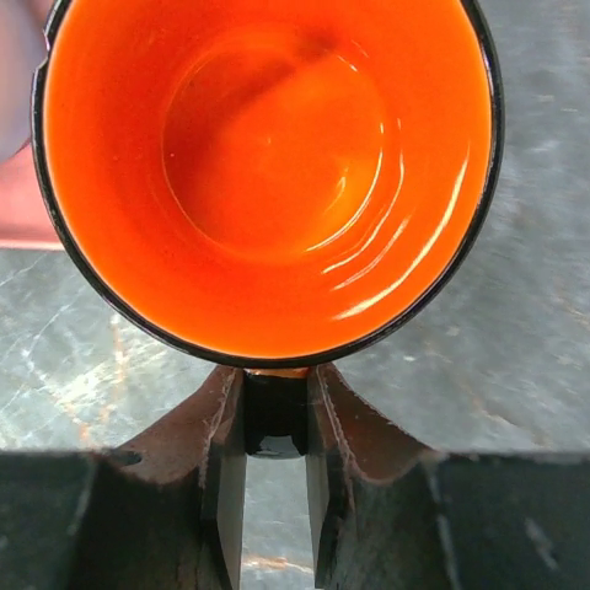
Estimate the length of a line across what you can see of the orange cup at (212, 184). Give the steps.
Real span ~ 8.7 cm
Edge pixels: (46, 184), (488, 184)
Span in the image = 488 - 46 = 442 px
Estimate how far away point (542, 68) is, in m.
0.224
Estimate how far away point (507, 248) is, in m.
0.241
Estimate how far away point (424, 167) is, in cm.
12.4
